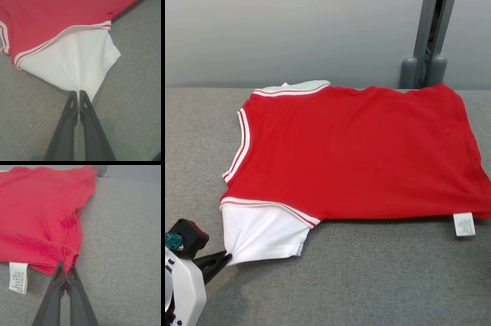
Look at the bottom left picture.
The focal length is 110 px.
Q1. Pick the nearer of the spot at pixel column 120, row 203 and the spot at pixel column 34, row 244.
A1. the spot at pixel column 34, row 244

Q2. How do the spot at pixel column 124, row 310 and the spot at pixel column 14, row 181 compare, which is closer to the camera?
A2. the spot at pixel column 124, row 310

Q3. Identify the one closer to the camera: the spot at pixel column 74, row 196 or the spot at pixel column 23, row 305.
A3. the spot at pixel column 23, row 305

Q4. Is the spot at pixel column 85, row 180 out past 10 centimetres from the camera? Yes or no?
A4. yes

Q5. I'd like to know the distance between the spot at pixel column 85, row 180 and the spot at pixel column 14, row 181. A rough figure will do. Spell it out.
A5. seventeen centimetres

